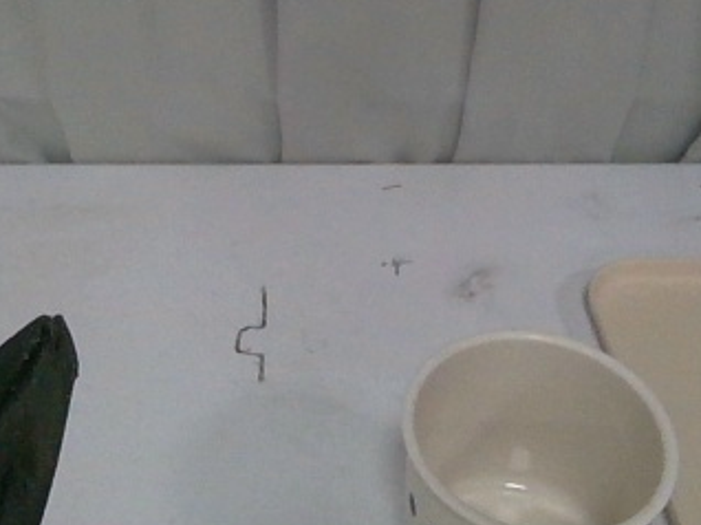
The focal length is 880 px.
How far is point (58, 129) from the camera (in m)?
0.579
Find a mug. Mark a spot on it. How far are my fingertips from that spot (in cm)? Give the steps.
Where the fingertips would meet: pixel (411, 324), depth ≈ 10.2 cm
Mug: pixel (538, 444), depth ≈ 37.6 cm
Forward = object depth - fingertip depth = 37.6 - 10.2 = 27.4 cm
Right of the fingertips ≈ 7.9 cm
Down from the fingertips ≈ 11.0 cm
Total distance = √(forward² + right² + down²) = √(27.4² + 7.9² + 11.0²) = 30.6 cm
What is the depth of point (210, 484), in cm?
38.3
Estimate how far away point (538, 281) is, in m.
0.504
